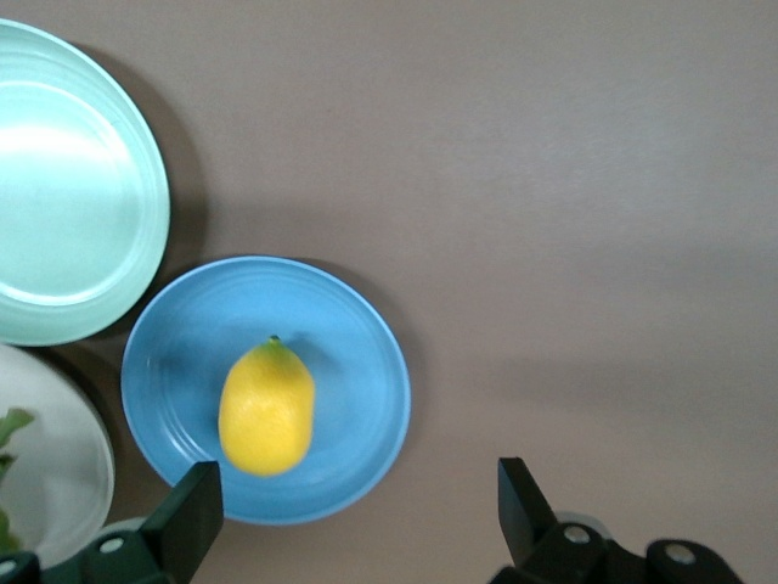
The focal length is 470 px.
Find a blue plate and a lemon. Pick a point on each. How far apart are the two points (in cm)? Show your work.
Blue plate: pixel (223, 309), depth ~ 32.5 cm
Lemon: pixel (265, 406), depth ~ 28.4 cm
Offset across the image ~ 7.0 cm
Depth offset = 32.5 - 28.4 = 4.1 cm
Total distance = sqrt(offset across the image**2 + depth offset**2) = sqrt(7.0**2 + 4.1**2) = 8.1 cm
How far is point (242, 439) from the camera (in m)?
0.288
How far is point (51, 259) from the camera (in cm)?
31.9
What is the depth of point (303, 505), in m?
0.346
